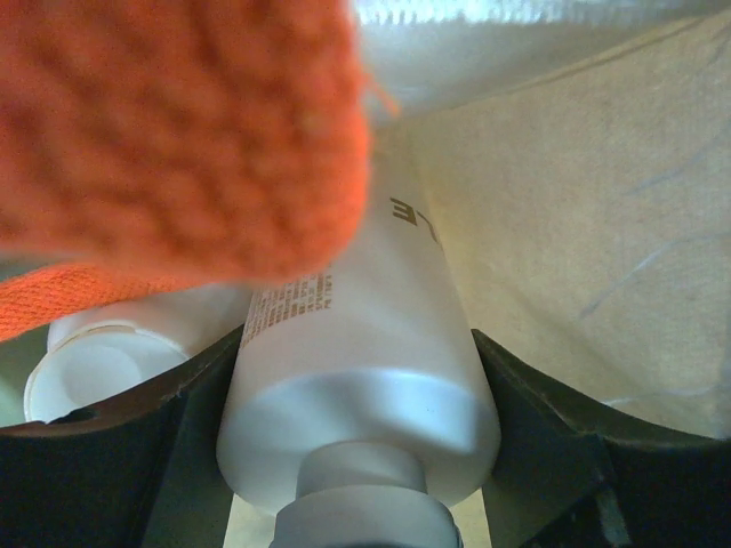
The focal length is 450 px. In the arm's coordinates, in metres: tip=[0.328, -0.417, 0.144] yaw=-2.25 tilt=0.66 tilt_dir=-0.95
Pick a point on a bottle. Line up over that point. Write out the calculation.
Bottle: pixel (354, 367)
Going straight down, the gripper lands at: (357, 335)
Gap right in the picture ~ -0.011 m
Gap up in the picture ~ 0.017 m (as if seen from straight overhead; perspective puts the point's pixel below the landing spot)
Picture right, in the arm's axes = (cos(yaw), sin(yaw)) = (cos(-2.25), sin(-2.25)) = (-0.628, -0.778)
Picture up, in the arm's axes = (-sin(yaw), cos(yaw)) = (0.778, -0.628)
Move = gap right * picture right + gap up * picture up = -0.011 * (-0.628, -0.778) + 0.017 * (0.778, -0.628) = (0.020, -0.002) m
Target = tip + move = (0.328, -0.417) + (0.020, -0.002) = (0.348, -0.419) m
Length of the move = sqrt(0.020**2 + (-0.002)**2) = 0.02010 m
Already lined up (within 0.02 m)? 0.02010 >= 0.02, so no
